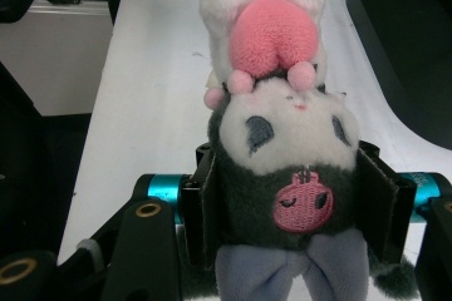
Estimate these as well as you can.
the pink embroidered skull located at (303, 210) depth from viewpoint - 6.6 centimetres
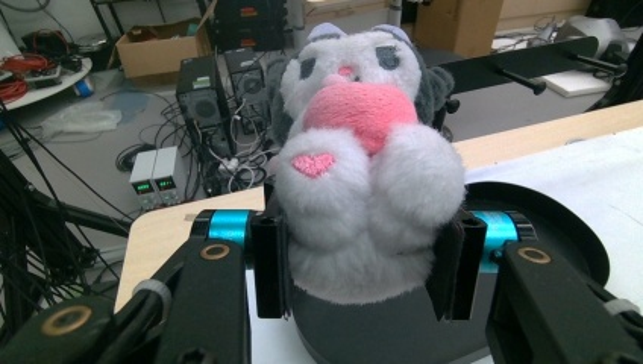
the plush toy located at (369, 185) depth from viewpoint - 7.7 centimetres
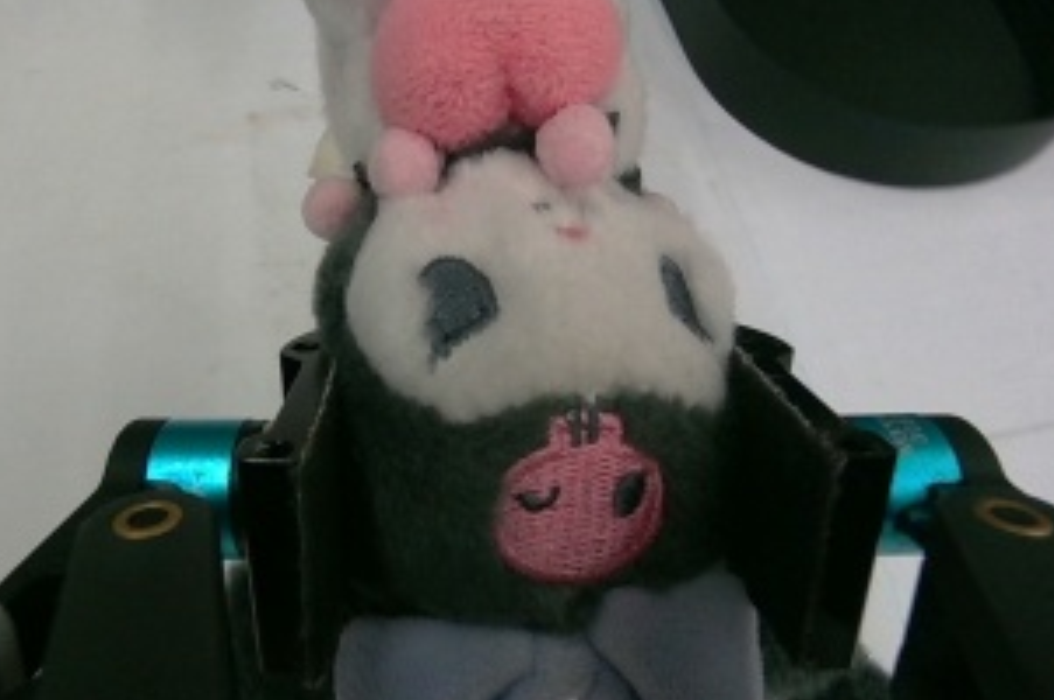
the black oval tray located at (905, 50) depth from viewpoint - 29.0 centimetres
